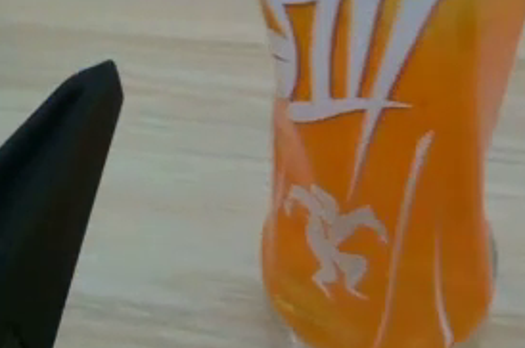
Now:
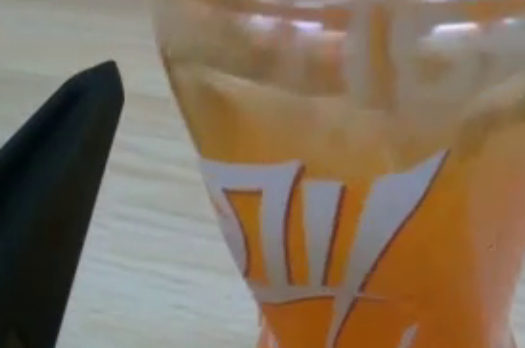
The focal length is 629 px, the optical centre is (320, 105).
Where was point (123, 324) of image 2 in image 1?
[135, 193]
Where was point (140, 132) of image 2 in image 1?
[134, 60]
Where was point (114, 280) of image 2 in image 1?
[123, 164]
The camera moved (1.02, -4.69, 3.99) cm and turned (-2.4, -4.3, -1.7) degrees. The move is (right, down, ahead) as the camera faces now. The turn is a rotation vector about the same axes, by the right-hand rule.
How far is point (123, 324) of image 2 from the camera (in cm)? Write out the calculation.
In image 1: (135, 193)
Lens distortion: small
With the camera's turn undone = (135, 193) rotated by (2.4, 4.3, 1.7) degrees = (184, 160)
Shift in y = 160 - 324 = -164 px
Pixels from centre = 160 - 105 = 55 px
Depth = (focal length * move down - pixels from centre * move ahead) / shift = (629 * (-4.69) - 55 * 3.99) / (-164) = (-2950.01 - 219.45) / (-164) = -3169.46 / (-164) = 19.3 cm
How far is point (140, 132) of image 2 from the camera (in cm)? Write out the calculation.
In image 1: (134, 60)
Lens distortion: small
With the camera's turn undone = (134, 60) rotated by (2.4, 4.3, 1.7) degrees = (185, 30)
Shift in y = 30 - 132 = -102 px
Pixels from centre = 30 - 105 = -75 px
Depth = (focal length * move down - pixels from centre * move ahead) / shift = (629 * (-4.69) - (-75) * 3.99) / (-102) = (-2950.01 - (-299.25)) / (-102) = -2650.76 / (-102) = 26.0 cm
